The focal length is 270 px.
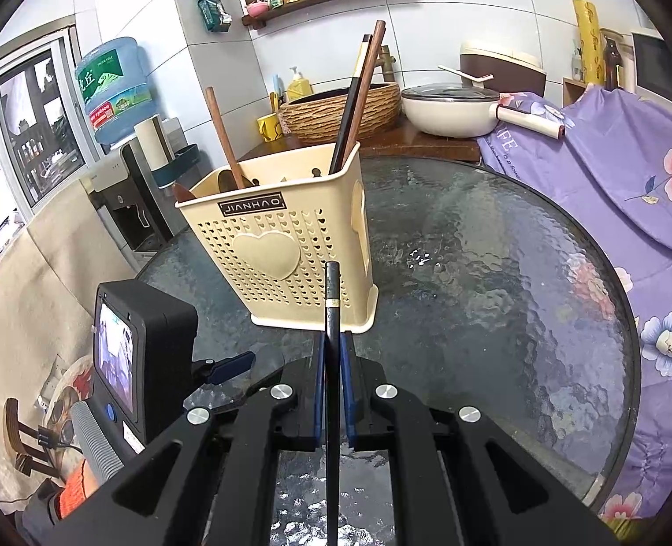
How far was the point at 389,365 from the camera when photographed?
22.1cm

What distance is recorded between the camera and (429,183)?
44.5cm

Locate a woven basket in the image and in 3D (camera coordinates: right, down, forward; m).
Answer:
(316,120), at (-0.052, -0.415, 0.654)

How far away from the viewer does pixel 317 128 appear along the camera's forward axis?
0.679 meters

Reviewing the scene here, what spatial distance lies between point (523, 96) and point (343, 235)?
0.777 meters

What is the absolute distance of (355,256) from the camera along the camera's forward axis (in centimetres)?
19.5

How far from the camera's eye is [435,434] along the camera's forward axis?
2.45 inches

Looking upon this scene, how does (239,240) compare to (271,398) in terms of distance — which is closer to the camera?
(271,398)

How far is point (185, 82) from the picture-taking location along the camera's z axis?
64.5 cm

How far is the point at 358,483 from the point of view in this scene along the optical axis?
0.151 meters

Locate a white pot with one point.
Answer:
[450,108]

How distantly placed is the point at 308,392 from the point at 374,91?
75.3 centimetres

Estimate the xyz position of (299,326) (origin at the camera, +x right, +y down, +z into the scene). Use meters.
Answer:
(-0.037, 0.054, 0.268)

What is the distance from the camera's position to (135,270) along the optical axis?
963 mm

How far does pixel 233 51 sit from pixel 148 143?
530 millimetres

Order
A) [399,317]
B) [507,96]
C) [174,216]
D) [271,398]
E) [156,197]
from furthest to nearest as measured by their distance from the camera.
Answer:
[174,216] → [156,197] → [507,96] → [399,317] → [271,398]

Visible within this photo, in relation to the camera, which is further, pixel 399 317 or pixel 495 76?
pixel 495 76

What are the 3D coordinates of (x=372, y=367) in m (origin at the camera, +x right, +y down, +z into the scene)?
(0.013, 0.034, 0.094)

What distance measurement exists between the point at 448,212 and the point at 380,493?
0.359 metres

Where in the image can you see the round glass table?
(507, 271)

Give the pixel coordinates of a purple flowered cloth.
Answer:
[617, 161]

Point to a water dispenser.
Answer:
(124, 169)

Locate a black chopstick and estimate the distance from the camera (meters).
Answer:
[332, 302], 0.123 meters
